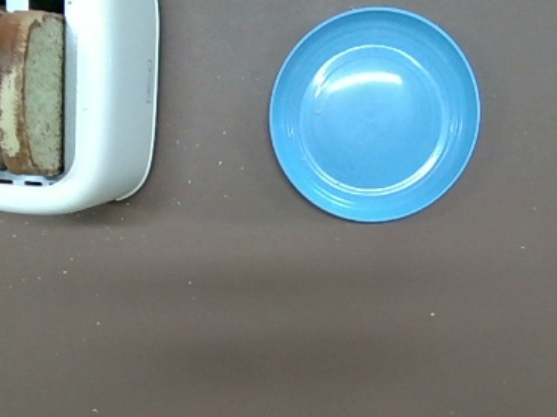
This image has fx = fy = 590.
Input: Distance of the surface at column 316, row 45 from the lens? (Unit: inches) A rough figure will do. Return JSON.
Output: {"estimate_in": 22}
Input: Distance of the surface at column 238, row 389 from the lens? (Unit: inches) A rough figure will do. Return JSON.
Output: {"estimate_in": 24}
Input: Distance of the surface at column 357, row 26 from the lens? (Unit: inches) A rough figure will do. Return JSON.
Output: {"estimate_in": 22}
